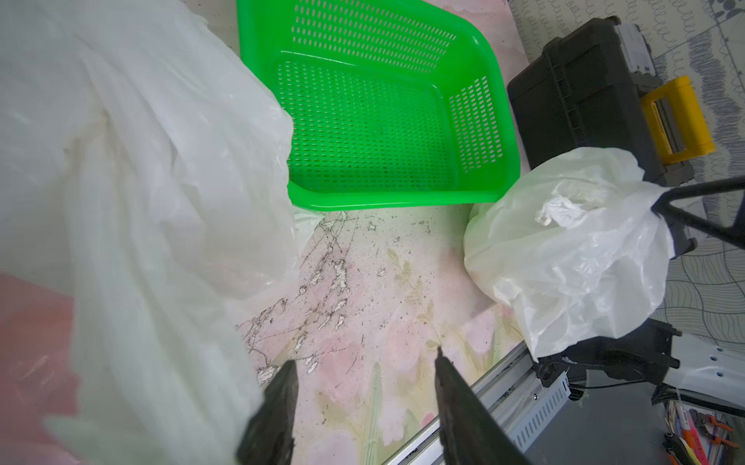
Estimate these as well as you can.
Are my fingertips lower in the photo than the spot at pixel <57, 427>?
No.

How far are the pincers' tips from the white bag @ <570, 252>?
0.301 m away.

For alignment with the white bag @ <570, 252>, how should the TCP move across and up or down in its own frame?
Go 0.227 m right and 0.069 m down.

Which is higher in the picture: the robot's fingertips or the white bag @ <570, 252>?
In the picture, the white bag @ <570, 252> appears higher than the robot's fingertips.

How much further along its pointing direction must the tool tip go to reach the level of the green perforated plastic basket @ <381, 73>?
Still 0.422 m.

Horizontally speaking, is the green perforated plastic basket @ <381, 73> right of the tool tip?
Yes

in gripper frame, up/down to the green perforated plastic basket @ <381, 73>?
Offset is 0.104 m up.

